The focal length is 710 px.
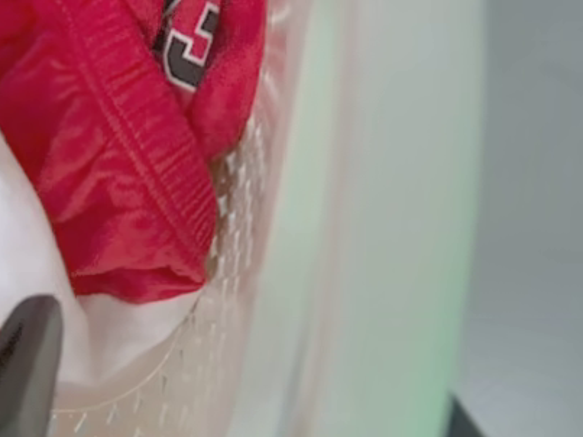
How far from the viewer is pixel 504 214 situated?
0.236 metres

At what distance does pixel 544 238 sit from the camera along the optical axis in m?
0.237

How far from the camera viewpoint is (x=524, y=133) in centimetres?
23.0

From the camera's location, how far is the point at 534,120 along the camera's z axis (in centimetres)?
22.9

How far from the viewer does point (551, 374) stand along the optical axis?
0.245m

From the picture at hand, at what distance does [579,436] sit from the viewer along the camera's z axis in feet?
0.811
